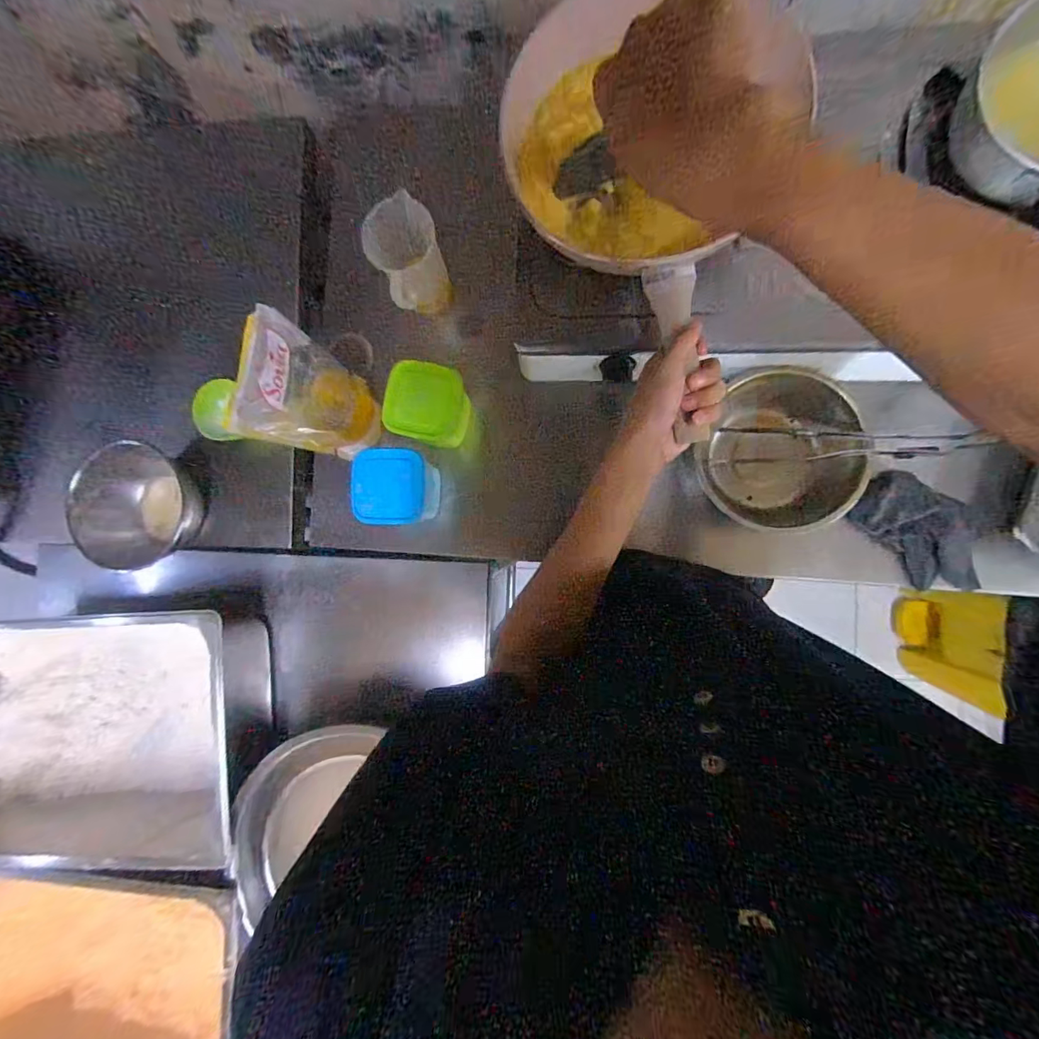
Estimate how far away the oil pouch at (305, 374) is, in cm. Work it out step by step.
Opposite edges: (235, 378), (380, 409)
Actual size ≈ 18.8 cm
Size in pixels = √((380 - 235)² + (409 - 378)²) = 148 px
Focal length ≈ 450 px
Depth = focal length × actual size / size in pixels = 450 × 18.8 / 148 = 57.2 cm
